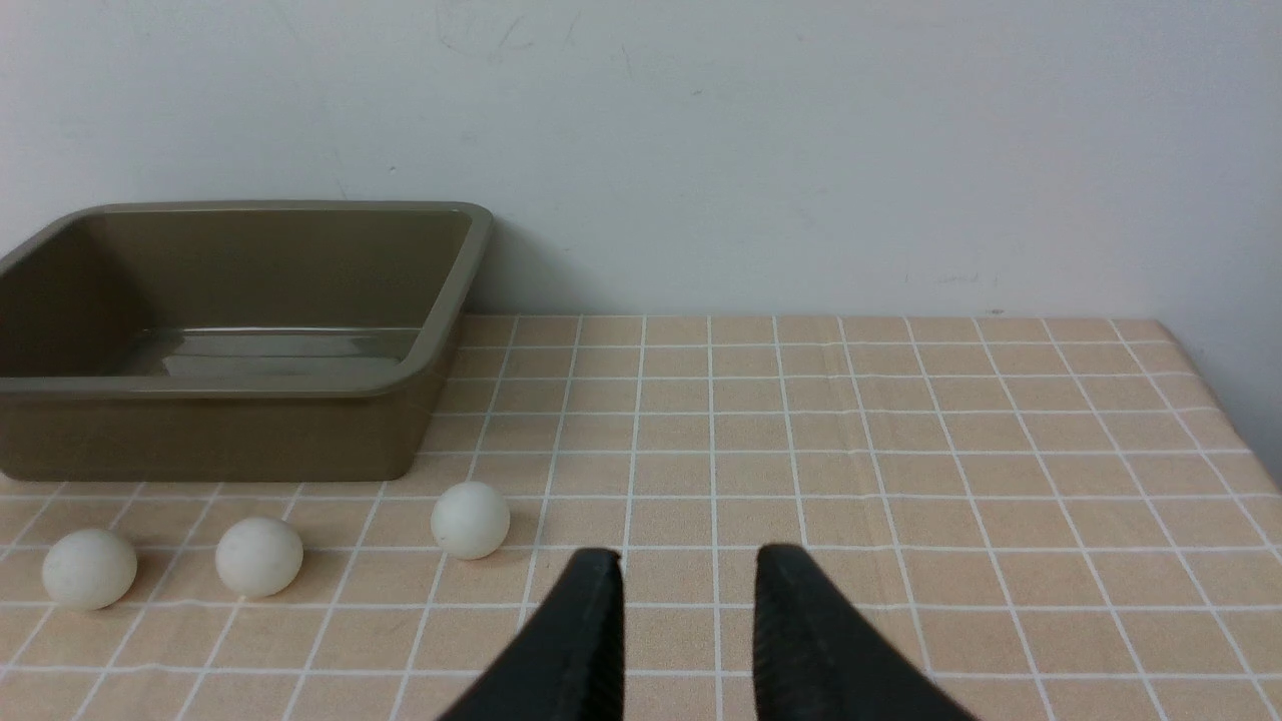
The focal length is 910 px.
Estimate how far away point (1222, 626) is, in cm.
43.9
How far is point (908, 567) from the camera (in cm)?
47.6
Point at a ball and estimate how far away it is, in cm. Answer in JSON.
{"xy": [469, 514], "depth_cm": 46.7}
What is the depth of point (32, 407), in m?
0.485
